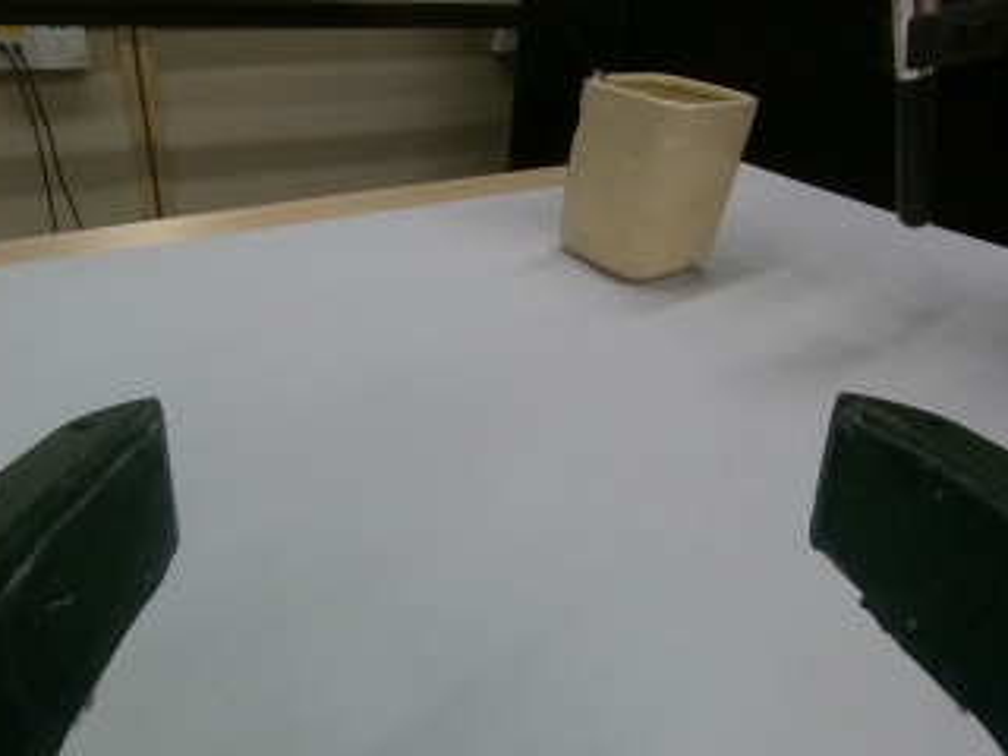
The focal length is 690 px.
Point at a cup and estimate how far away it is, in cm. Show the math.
Location: (656, 174)
Opposite edges: (571, 158), (730, 197)
Span in the image = sqrt((730 - 571)**2 + (197 - 158)**2) = 164 px
Real span ~ 9.9 cm
Depth = focal length * real span / span in the image = 690 * 9.9 / 164 = 41.7 cm
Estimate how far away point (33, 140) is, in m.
1.28
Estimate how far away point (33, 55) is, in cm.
121.0
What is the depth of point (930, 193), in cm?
34.6
